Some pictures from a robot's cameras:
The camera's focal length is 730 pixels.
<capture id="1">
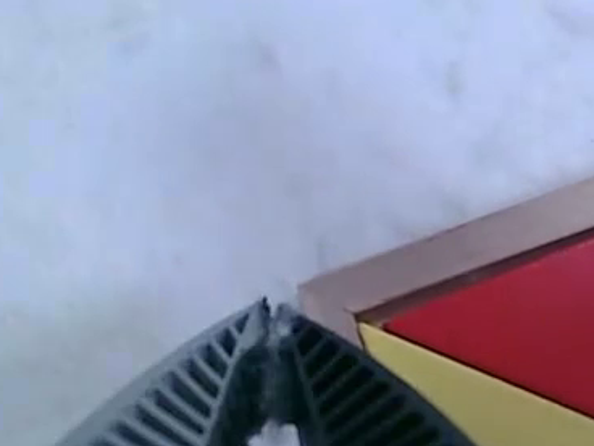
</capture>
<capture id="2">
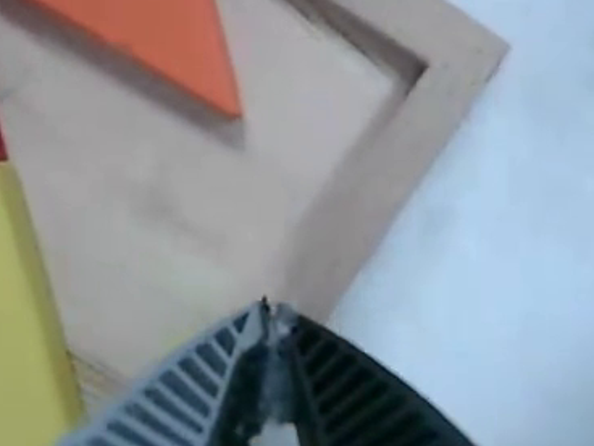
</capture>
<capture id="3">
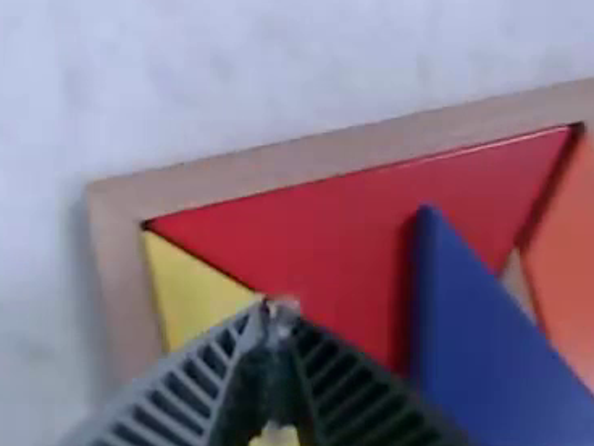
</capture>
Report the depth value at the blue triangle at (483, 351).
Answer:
139 mm.
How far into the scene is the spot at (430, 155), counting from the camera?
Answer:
148 mm.
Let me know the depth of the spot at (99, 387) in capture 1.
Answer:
151 mm.
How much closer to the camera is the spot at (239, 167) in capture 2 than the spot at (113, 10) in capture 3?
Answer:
25 mm.
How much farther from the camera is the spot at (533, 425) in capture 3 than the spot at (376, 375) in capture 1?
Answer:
29 mm.
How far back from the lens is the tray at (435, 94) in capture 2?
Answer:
114 mm.
